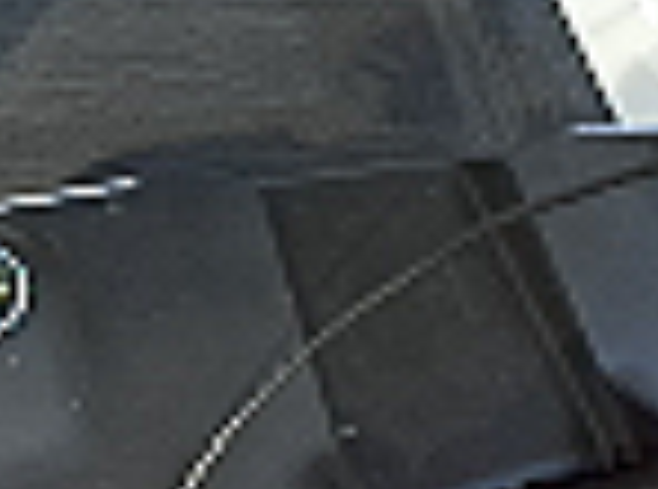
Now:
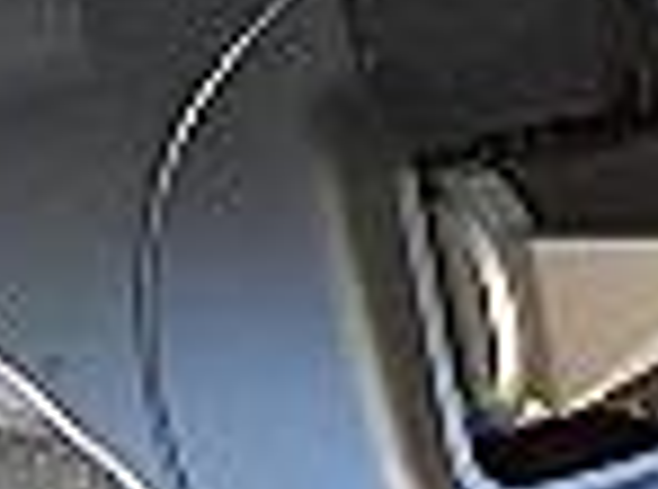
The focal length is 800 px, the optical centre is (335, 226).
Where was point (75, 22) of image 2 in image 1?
[75, 412]
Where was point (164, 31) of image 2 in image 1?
[157, 416]
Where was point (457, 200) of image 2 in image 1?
out of view
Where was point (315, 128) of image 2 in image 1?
out of view
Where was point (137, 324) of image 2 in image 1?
out of view
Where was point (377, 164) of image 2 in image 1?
out of view
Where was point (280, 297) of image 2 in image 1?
out of view
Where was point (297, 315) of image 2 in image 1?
out of view
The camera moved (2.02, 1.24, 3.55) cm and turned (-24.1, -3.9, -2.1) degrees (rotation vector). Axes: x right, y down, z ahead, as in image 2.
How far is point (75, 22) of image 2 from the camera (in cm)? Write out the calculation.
Match in image 1: (75, 412)
Lens distortion: small
Corrected for the turn = (75, 412) rotated by (24.1, 3.9, 2.1) degrees = (136, 61)
Disparity in x = 136 - 75 = 61 px
Pixels from centre = 136 - 335 = -199 px
Depth = (focal length × move right - pixels from centre × move ahead) / disparity = (800 × 2.02 - (-199) × 3.55) / 61 = (1616 - (-706.45)) / 61 = 2322.45 / 61 = 38.1 cm
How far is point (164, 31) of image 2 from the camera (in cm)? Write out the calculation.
Match in image 1: (157, 416)
Lens distortion: small
Corrected for the turn = (157, 416) rotated by (24.1, 3.9, 2.1) degrees = (215, 68)
Disparity in x = 215 - 164 = 51 px
Pixels from centre = 215 - 335 = -120 px
Depth = (focal length × move right - pixels from centre × move ahead) / disparity = (800 × 2.02 - (-120) × 3.55) / 51 = (1616 - (-426)) / 51 = 2042 / 51 = 40.0 cm
